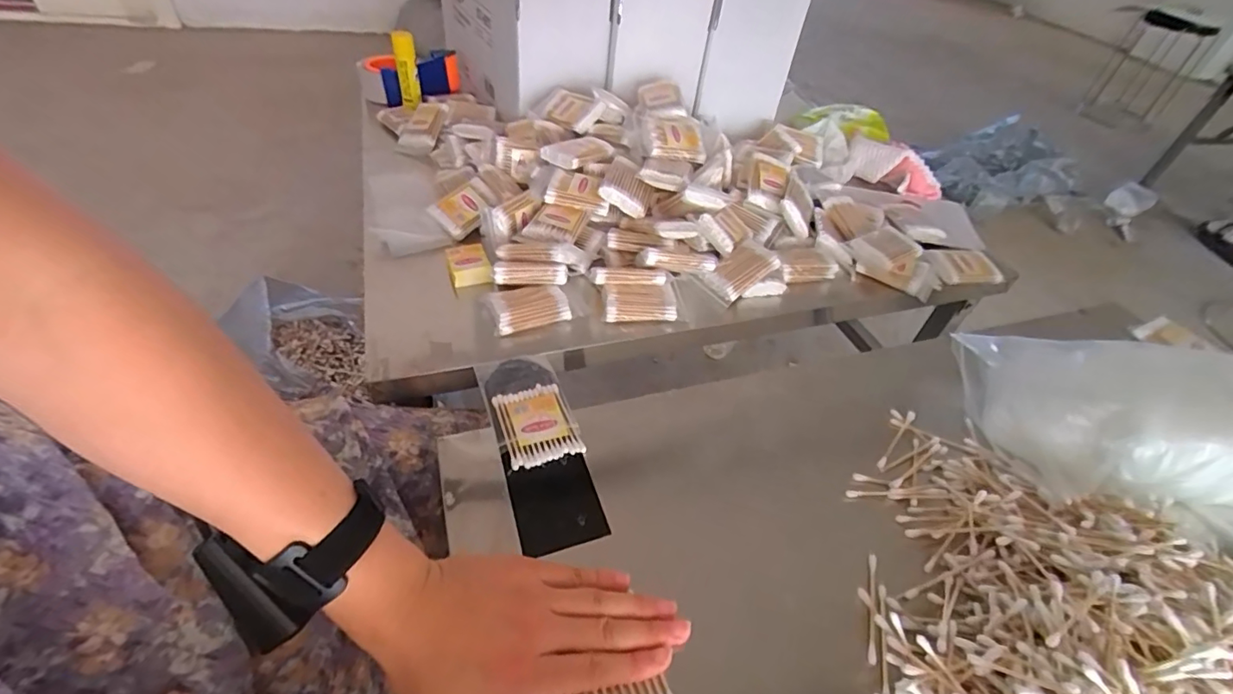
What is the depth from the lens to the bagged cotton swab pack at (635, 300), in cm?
53.6
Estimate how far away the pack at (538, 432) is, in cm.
41.9
